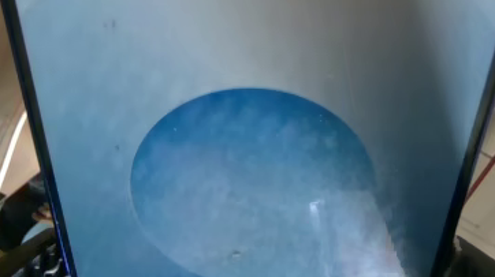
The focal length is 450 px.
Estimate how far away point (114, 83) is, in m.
0.07
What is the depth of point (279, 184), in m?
0.08
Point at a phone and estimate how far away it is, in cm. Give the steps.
Pixel: (261, 37)
Edge pixels: (30, 117), (486, 117)
Span in pixels = 486 - 30 = 456 px
Real span ≈ 7.6 cm
Depth = focal length × real span / span in pixels = 450 × 7.6 / 456 = 7.5 cm
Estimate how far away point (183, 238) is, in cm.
8.3
